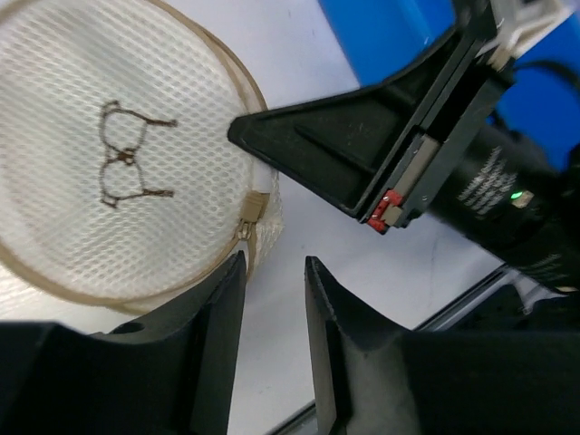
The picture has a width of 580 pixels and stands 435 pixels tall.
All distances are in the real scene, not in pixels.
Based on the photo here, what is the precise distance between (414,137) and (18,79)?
0.631 feet

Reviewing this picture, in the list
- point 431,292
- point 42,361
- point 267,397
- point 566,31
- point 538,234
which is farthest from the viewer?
point 566,31

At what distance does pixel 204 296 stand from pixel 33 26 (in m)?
0.168

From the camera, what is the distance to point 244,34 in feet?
1.306

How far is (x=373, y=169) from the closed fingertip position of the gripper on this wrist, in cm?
7.0

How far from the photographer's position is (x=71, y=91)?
176 mm

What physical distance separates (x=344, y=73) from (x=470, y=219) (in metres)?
0.325

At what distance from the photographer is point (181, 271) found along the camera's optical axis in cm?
19.3

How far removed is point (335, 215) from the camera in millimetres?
394

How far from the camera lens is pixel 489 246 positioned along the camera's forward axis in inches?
7.47

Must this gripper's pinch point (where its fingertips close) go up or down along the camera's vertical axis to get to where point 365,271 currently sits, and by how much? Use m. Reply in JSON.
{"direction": "down", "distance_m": 0.040}

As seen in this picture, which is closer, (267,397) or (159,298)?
(159,298)

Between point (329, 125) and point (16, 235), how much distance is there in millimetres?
167

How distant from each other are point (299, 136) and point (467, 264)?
37.3cm

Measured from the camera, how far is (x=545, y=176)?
17.2 centimetres

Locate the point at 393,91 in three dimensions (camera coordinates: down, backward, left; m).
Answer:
(-0.062, -0.169, -0.050)

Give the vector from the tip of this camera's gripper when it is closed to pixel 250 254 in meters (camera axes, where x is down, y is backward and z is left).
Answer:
(0.001, -0.048, 0.015)

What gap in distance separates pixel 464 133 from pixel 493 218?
4.8 cm

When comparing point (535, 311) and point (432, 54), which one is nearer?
point (432, 54)

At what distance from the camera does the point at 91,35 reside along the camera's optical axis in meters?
0.175

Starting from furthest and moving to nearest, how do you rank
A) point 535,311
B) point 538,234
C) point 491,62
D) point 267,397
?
point 535,311
point 267,397
point 538,234
point 491,62

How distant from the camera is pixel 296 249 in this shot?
366 mm

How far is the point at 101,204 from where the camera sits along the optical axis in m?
0.185

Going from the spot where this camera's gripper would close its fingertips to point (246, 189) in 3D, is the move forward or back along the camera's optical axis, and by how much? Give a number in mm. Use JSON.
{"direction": "forward", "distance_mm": 45}

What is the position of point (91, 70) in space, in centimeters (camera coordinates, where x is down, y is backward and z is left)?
(-7.6, -17.7, 9.9)

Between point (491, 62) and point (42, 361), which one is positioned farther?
point (491, 62)

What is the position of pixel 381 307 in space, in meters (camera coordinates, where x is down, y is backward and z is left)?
(0.097, -0.392, -0.103)
